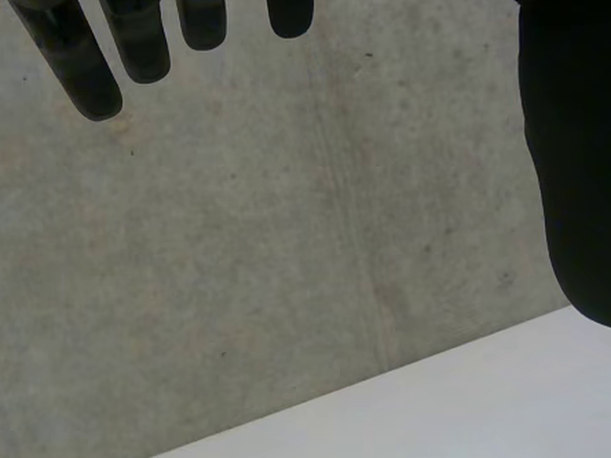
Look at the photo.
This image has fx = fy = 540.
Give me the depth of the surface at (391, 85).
Around 28.4 in.
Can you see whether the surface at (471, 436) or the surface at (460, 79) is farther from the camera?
It's the surface at (460, 79).
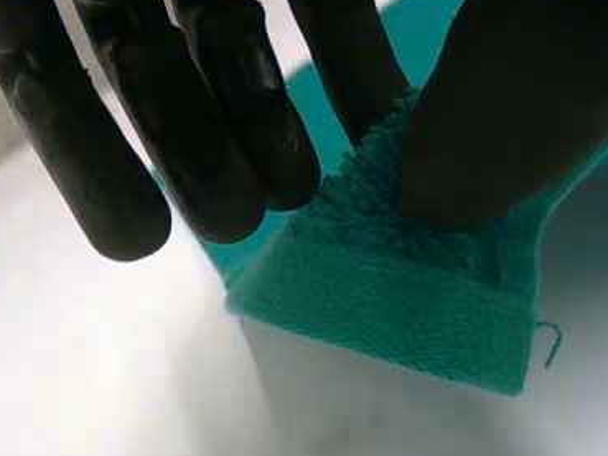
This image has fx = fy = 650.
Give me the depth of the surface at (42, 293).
Around 16.6 in.
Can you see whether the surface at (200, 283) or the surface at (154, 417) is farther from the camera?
It's the surface at (200, 283).
